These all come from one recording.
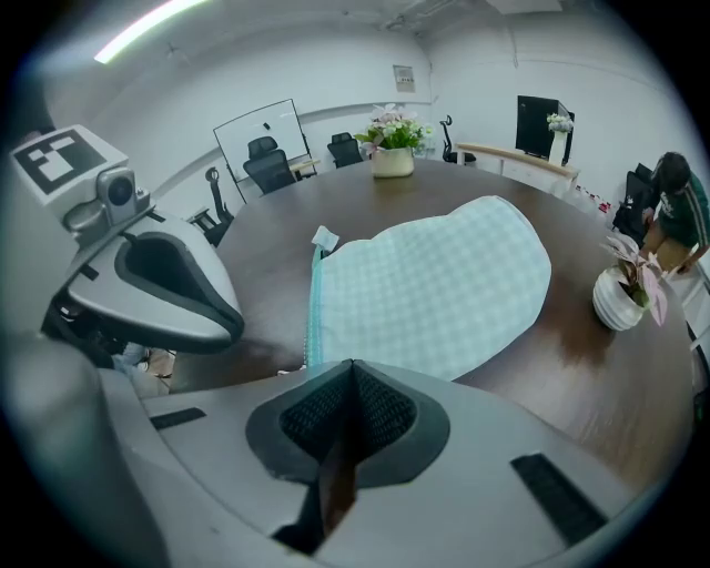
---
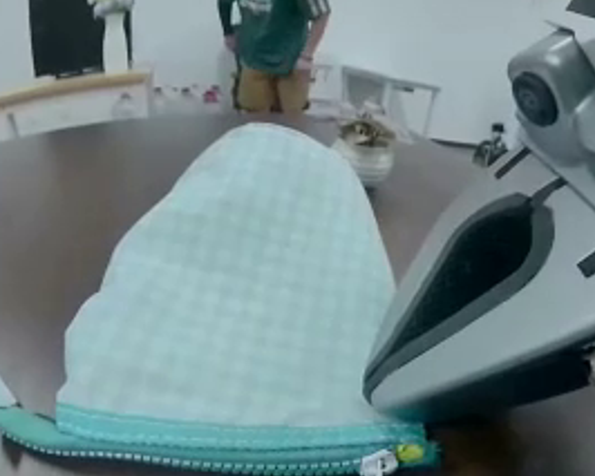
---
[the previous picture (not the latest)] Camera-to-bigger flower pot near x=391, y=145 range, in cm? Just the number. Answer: 38.2
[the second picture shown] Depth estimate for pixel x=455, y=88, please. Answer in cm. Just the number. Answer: 363.2
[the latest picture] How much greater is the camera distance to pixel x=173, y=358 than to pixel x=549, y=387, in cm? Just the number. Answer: 5.5
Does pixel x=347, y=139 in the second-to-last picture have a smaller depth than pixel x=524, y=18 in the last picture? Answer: Yes
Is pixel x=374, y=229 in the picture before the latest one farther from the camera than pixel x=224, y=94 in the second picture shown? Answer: No
